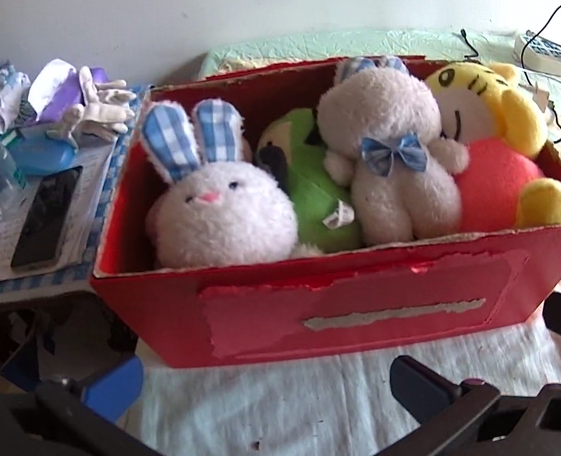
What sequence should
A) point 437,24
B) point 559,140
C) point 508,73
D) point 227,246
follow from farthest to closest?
point 437,24 → point 559,140 → point 508,73 → point 227,246

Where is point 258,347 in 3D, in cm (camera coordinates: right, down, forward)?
(-1.5, 7.9, 24.7)

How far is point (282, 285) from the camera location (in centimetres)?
17.8

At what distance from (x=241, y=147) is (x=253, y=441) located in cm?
19.9

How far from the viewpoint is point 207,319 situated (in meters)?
0.212

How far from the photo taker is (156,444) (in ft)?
0.777

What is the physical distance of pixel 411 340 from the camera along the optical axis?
26.0cm

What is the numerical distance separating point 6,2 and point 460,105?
78.5cm

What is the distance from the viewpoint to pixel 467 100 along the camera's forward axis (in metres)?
0.236

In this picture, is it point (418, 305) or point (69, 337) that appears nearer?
point (418, 305)

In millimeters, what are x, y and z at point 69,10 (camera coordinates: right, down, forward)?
(-387, -420, 550)

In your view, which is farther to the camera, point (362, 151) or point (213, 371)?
point (213, 371)

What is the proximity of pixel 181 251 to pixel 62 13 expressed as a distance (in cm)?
66.4

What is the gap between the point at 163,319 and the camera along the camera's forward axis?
0.694 feet

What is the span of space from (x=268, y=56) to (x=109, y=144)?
29.4cm

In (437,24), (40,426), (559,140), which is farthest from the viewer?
(437,24)

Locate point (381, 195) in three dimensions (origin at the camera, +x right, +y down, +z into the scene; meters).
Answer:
(0.060, -0.020, 0.223)

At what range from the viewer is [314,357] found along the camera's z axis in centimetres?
27.2

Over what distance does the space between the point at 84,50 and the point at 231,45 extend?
294 mm

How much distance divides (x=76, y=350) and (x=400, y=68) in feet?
2.710

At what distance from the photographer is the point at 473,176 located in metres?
0.221

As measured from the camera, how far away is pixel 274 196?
20.9 centimetres

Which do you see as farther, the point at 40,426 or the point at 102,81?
the point at 102,81
